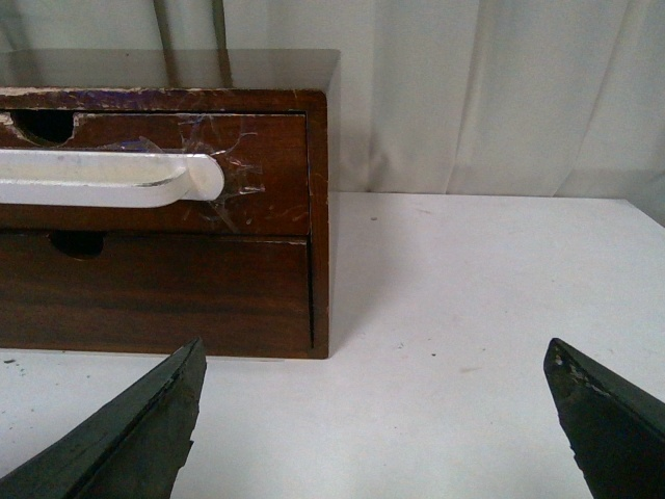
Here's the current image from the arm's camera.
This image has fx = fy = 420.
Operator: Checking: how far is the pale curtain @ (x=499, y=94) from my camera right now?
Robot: Approximately 21.4 in.
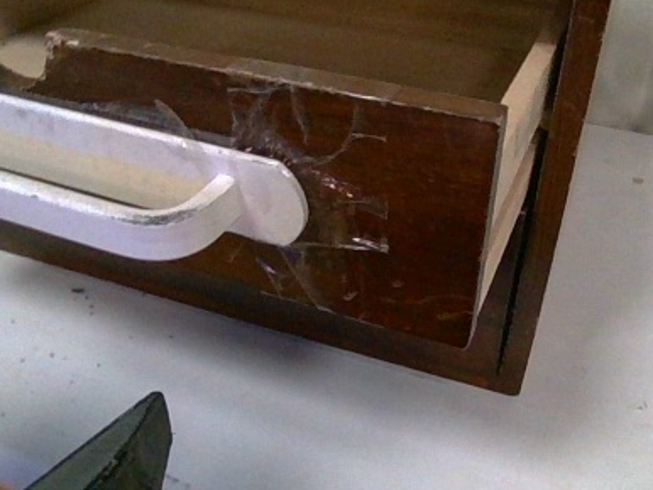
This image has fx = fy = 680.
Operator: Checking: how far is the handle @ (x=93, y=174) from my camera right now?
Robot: Approximately 8.9 in.
